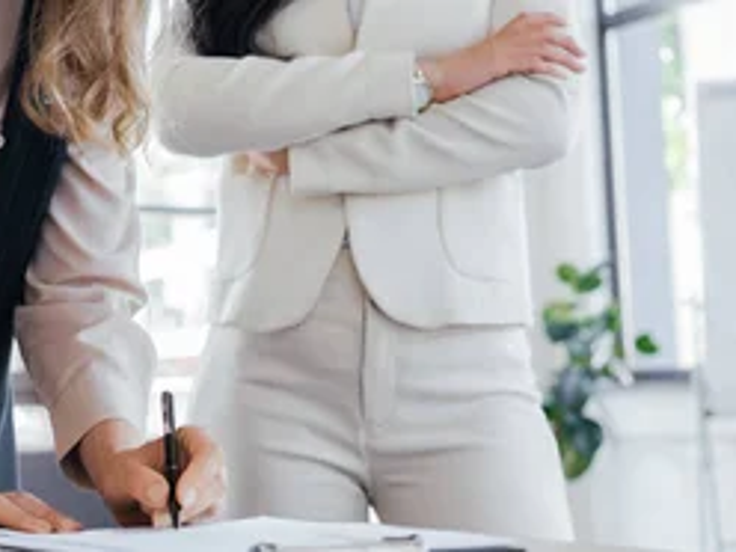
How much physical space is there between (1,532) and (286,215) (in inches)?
28.1

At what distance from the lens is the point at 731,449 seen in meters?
3.47

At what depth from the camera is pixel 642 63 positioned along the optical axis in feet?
13.7

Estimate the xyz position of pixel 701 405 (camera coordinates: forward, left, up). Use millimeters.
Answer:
(2982, -693, -269)

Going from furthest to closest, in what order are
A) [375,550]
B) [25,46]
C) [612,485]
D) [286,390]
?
[612,485] > [286,390] > [25,46] > [375,550]

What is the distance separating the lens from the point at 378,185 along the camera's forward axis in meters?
1.45

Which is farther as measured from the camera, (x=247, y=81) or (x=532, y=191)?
(x=532, y=191)

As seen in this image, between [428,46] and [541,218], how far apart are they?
2.63 meters

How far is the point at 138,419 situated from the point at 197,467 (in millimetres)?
139

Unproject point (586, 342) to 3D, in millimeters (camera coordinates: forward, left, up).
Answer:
(3629, -553, -170)

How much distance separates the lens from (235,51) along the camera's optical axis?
5.29 feet

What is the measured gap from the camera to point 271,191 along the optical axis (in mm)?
1511

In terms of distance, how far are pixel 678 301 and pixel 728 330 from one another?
104 centimetres

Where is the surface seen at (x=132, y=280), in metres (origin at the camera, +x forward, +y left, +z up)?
(1.14, 0.19, 0.00)

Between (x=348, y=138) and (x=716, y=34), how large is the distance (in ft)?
8.48

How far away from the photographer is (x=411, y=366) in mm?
1380

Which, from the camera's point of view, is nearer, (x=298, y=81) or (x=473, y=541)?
(x=473, y=541)

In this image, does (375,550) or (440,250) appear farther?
(440,250)

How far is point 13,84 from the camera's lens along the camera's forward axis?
1043 mm

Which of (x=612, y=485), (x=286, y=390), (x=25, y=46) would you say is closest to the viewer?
(x=25, y=46)

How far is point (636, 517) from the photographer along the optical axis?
12.7 ft

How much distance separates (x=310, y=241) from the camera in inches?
56.7

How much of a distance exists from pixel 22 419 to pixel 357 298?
2.04 m
